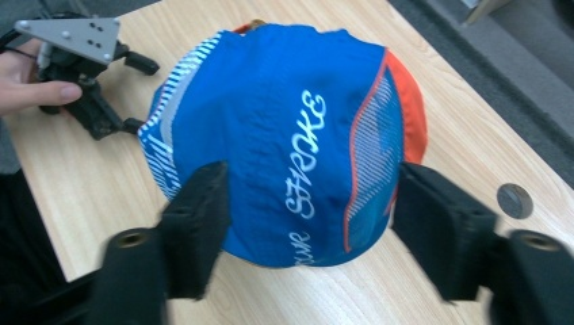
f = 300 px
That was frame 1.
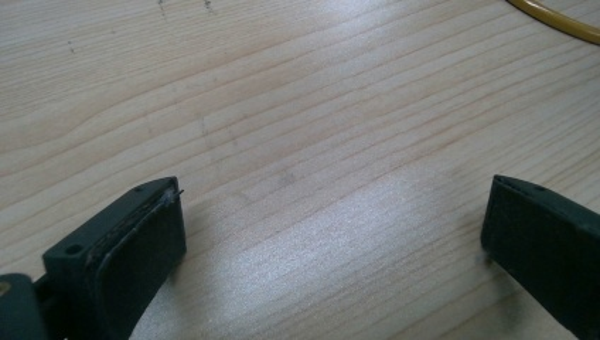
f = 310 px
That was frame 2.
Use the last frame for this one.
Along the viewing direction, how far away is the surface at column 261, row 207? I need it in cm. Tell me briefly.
Roughly 10.8 centimeters from the viewpoint.
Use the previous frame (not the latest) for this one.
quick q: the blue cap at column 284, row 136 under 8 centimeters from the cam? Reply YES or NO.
NO
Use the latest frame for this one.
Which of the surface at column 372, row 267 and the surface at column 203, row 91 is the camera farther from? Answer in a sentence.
I think the surface at column 203, row 91.
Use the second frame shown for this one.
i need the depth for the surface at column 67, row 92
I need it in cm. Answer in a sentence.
It's 12.7 centimeters away.
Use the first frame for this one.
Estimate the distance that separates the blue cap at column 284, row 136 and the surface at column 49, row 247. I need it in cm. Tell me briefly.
roughly 41.5 centimeters
